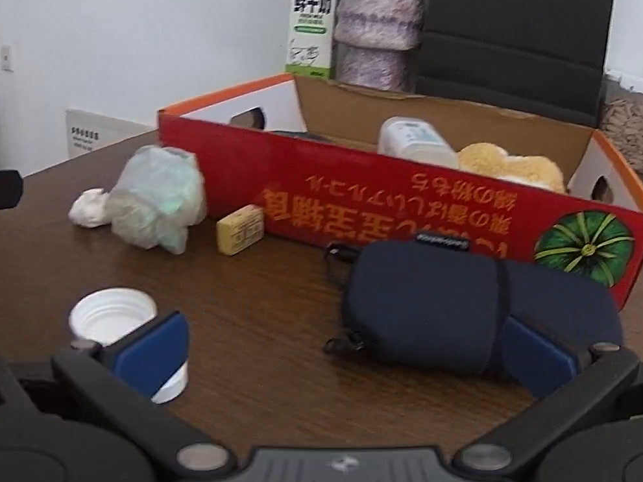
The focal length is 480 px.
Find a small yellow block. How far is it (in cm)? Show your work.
Position in the image: (240, 229)
Endpoints: (216, 243), (264, 217)
Apparent size = sqrt((264 - 216)^2 + (243 - 217)^2) = 55 px
True size: about 3.5 cm
Depth = focal length * true size / apparent size = 480 * 3.5 / 55 = 30.5 cm
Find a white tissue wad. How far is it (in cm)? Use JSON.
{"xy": [89, 207], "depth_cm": 29.5}
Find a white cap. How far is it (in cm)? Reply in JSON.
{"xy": [111, 313], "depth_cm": 20.3}
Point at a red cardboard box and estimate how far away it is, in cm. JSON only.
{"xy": [411, 200], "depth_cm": 27.4}
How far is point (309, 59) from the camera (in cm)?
74.0
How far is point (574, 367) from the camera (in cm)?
8.9
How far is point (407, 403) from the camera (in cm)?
19.4
